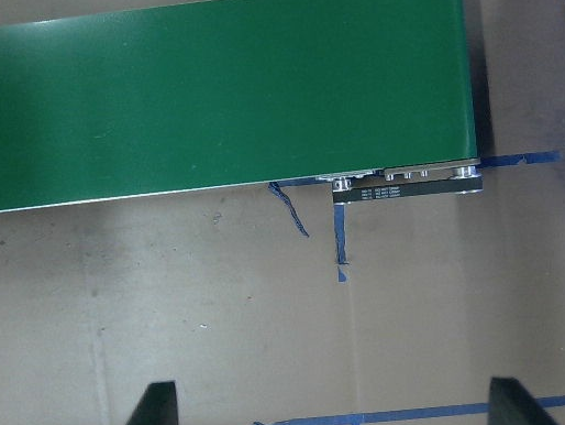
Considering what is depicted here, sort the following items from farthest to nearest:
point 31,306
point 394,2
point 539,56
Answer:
point 31,306
point 539,56
point 394,2

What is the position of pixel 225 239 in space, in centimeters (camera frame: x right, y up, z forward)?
(-5.5, -2.6, 49.7)

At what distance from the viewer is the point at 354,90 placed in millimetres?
411

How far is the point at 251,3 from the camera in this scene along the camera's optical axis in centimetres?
40.8

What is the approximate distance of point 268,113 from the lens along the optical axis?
1.362 feet

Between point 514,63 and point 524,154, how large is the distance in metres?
0.087

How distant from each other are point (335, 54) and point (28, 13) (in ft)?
0.995

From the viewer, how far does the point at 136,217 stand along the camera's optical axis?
499 mm

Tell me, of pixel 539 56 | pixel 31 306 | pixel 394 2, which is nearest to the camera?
pixel 394 2

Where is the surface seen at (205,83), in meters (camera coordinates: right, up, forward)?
(-0.063, 0.106, 0.416)

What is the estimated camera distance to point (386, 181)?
428mm

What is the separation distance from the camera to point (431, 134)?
409 mm

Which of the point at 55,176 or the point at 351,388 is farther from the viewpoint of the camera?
the point at 351,388

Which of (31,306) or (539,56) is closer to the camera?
(539,56)

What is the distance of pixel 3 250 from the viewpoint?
0.507m

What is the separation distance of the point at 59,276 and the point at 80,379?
0.105 m

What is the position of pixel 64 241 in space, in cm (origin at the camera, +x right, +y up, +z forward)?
(-21.3, -2.8, 50.4)

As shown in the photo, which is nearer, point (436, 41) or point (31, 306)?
point (436, 41)

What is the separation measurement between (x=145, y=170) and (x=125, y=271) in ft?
0.426

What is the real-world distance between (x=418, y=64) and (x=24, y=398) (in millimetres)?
492

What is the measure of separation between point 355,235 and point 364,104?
13.6 cm

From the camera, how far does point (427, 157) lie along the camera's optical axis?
41.0 cm

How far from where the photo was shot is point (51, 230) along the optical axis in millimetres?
504
